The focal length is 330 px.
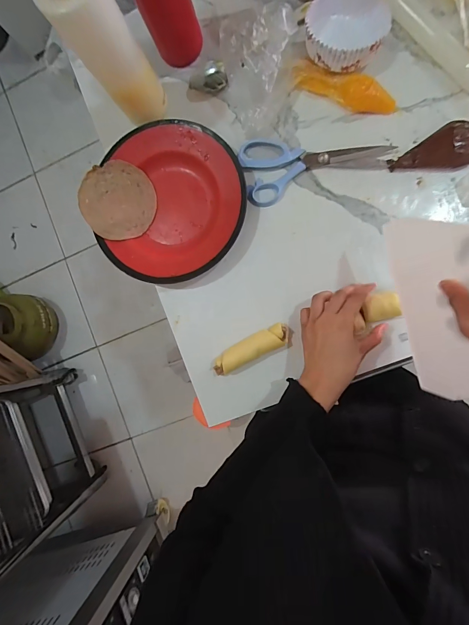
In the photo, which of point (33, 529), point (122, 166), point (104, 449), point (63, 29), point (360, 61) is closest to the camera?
point (63, 29)

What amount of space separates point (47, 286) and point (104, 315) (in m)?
0.30

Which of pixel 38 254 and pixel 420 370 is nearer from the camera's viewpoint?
pixel 420 370

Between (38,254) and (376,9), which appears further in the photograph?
(38,254)

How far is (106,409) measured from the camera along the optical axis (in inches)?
55.31

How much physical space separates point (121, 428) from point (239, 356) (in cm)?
117.5

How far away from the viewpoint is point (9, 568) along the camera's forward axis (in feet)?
2.80

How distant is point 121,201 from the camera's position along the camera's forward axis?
46.0 centimetres

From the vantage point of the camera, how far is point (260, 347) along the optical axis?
42.0cm

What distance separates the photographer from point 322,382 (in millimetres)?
363

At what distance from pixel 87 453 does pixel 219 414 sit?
1.15 meters

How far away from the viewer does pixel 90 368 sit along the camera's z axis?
1.41 m

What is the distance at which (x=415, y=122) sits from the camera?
0.42m

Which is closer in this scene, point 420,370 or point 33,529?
point 420,370

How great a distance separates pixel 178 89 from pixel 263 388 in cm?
43.5

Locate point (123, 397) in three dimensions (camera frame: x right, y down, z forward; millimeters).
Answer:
(-478, 367, 1406)

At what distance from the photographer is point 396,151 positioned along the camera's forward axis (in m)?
0.41

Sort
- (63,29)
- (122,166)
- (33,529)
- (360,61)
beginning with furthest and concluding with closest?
(33,529) → (122,166) → (360,61) → (63,29)

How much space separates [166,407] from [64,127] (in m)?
1.33

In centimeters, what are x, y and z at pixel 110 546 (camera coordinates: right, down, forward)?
(-41.2, 77.6, 108.2)

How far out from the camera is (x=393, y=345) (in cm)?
41.6

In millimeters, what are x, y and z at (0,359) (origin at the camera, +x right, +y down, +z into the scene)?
(-830, 168, 1158)

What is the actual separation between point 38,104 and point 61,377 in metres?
1.18
